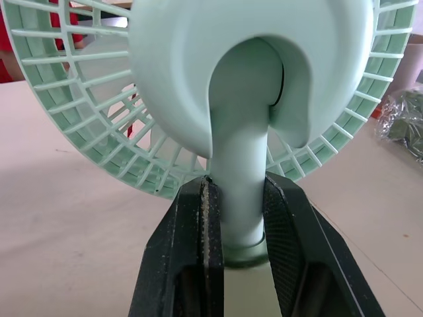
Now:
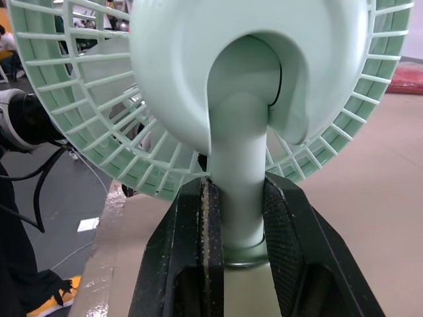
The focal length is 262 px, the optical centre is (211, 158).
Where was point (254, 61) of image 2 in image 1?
moved
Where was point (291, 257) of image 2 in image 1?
on the gripper
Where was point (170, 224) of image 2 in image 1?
on the gripper
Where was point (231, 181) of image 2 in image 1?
moved
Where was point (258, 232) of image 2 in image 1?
moved
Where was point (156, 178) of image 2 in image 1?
moved
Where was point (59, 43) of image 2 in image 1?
moved
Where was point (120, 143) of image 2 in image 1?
moved
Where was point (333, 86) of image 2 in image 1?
moved
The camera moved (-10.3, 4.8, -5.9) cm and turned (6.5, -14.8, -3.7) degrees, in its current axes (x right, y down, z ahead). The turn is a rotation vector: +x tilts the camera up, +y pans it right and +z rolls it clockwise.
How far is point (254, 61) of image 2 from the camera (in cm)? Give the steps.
In image 1: it moved, so can't triangulate
Estimated depth ≈ 6.5 cm
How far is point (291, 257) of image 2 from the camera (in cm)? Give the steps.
In image 1: it moves with the camera, so can't triangulate
Estimated depth ≈ 6.3 cm
